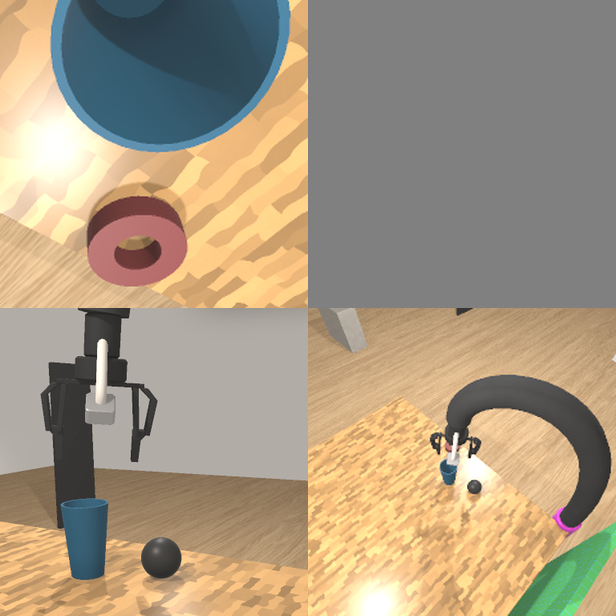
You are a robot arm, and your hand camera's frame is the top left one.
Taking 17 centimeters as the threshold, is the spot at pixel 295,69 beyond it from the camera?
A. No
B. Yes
B.

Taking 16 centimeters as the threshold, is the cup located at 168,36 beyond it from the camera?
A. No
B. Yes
B.

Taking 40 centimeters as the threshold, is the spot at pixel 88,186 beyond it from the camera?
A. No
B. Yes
A.

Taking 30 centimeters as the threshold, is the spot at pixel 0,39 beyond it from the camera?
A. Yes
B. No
B.

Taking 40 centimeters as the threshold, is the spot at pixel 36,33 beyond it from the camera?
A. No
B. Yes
A.

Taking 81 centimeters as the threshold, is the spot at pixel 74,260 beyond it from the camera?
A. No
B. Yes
B.

